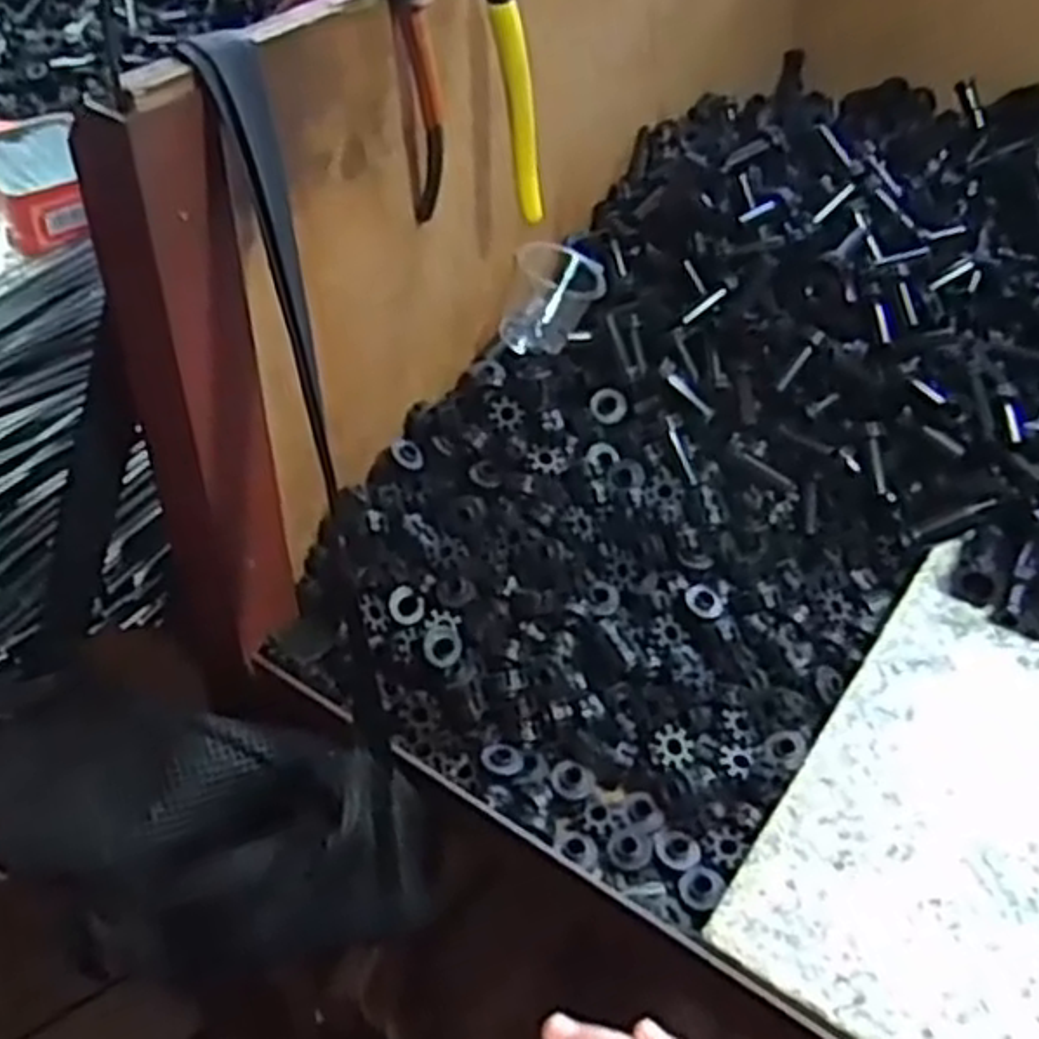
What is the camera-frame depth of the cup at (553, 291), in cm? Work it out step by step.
Opposite edges: (553, 242), (553, 353)
Physical span across the line of sight ~ 6.1 cm
Span in pixels = 353 - 242 = 111 px
Focal length ~ 1110 px
Distance from the camera = focal length * physical span / span in pixels = 1110 * 6.1 / 111 = 61.0 cm
